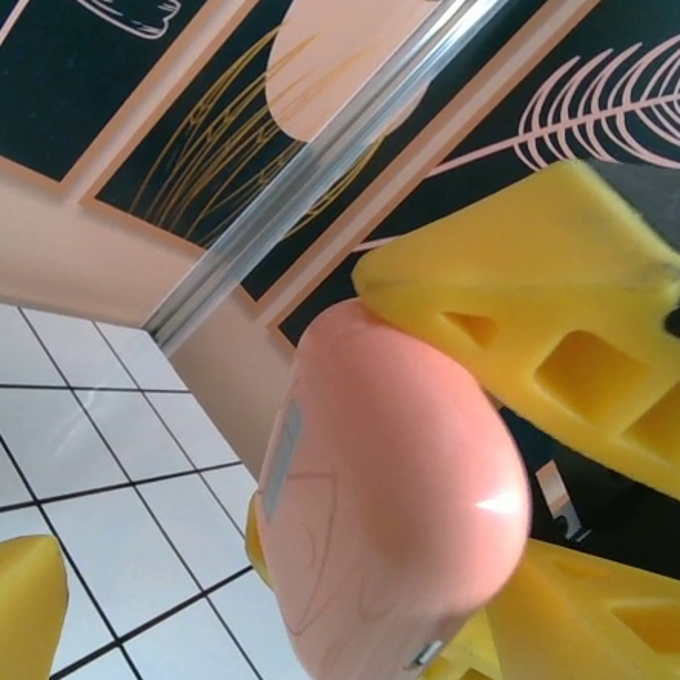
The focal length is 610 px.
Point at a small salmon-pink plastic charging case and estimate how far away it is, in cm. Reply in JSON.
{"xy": [395, 490], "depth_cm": 6.8}
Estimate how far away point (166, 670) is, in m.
0.363
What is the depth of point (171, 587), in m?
0.422
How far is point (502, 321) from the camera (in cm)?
7.3
